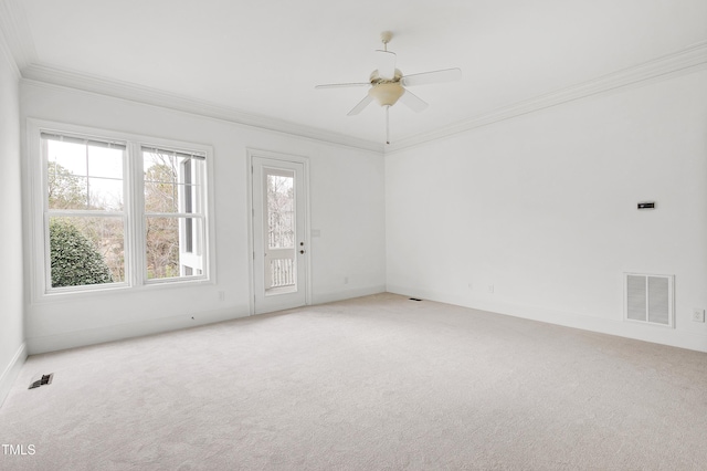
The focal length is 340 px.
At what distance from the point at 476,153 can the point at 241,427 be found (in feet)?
14.8

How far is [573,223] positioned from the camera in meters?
4.03

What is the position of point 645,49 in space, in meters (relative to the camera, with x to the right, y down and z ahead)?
(2.69, -1.71, 3.13)

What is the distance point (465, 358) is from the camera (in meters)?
3.09

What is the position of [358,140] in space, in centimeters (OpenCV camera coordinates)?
(9, -164, 593)

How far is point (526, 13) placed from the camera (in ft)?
8.52

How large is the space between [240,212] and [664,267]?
15.9 feet

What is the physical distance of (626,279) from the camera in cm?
363

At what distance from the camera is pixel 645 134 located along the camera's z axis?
3.50 m

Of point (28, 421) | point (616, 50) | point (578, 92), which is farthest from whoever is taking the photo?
point (578, 92)

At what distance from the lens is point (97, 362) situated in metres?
3.09

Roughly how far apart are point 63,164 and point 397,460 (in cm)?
415

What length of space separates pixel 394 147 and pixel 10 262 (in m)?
5.21

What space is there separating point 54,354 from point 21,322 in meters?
0.42

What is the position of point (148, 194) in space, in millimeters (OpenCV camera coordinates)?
(-2428, -491, 4035)

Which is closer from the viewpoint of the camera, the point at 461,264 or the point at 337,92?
the point at 337,92

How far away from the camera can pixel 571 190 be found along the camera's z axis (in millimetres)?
4039

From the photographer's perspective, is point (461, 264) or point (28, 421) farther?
point (461, 264)

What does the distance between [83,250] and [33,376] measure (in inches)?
52.8

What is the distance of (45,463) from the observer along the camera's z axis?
174 centimetres

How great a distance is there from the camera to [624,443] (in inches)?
72.7

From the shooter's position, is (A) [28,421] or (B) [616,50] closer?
(A) [28,421]

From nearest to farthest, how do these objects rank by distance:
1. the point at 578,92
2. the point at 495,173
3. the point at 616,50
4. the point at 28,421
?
the point at 28,421 → the point at 616,50 → the point at 578,92 → the point at 495,173
